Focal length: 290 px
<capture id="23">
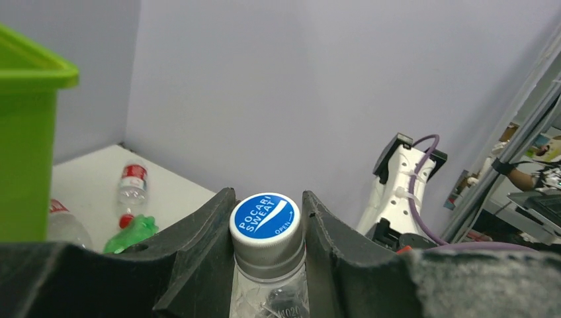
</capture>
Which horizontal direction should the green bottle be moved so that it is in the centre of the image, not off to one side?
Right.
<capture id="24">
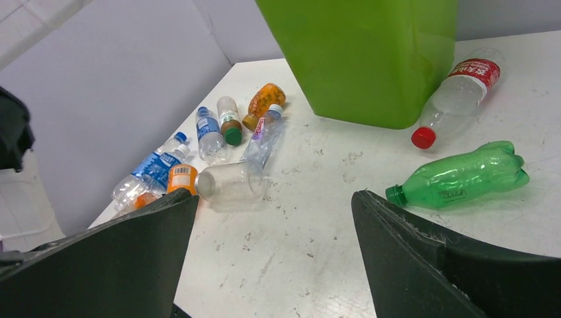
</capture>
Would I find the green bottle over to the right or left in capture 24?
Right.
